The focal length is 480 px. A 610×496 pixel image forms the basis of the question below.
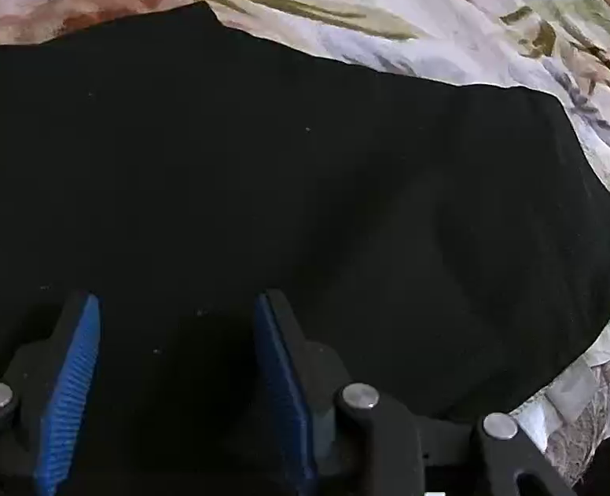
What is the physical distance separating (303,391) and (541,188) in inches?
9.92

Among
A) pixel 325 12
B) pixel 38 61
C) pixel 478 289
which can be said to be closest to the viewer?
pixel 38 61

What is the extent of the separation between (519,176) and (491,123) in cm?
4.4

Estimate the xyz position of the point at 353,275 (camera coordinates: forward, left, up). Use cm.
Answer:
(18.0, -1.8, -1.0)

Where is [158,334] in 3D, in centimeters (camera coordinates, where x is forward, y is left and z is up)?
(13.5, 4.1, -2.6)

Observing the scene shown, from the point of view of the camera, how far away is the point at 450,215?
22.5 centimetres

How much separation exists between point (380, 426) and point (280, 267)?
95 millimetres

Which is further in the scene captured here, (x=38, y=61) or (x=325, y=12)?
(x=325, y=12)

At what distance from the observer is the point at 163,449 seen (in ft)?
0.385

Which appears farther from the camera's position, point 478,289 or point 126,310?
point 478,289

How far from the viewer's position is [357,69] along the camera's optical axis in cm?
26.8

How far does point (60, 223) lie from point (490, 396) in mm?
176

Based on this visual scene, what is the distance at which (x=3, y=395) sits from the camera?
0.069 m

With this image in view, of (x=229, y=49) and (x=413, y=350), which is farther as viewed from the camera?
(x=229, y=49)

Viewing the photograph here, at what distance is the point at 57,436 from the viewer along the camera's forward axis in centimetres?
7.1

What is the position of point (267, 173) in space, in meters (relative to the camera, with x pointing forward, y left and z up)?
(0.188, 0.015, 0.029)

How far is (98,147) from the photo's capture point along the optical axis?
158 mm

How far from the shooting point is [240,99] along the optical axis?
0.204 metres

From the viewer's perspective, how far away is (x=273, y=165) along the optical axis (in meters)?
0.192

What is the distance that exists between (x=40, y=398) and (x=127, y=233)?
0.267 feet

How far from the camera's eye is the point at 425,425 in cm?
8.5

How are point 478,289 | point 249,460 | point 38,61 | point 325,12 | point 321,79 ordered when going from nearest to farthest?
point 249,460 → point 38,61 → point 478,289 → point 321,79 → point 325,12

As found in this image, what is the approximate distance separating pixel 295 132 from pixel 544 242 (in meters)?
0.157
